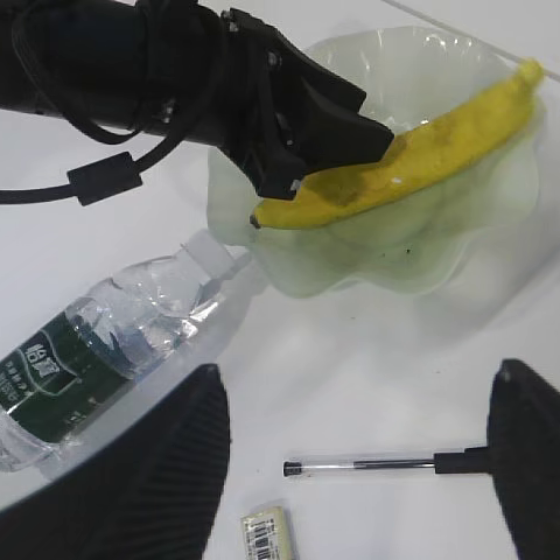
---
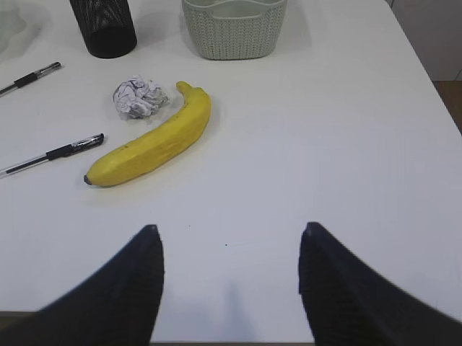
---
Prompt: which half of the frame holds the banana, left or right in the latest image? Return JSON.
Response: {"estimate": "left"}

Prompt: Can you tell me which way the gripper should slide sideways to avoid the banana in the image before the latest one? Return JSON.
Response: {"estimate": "left"}

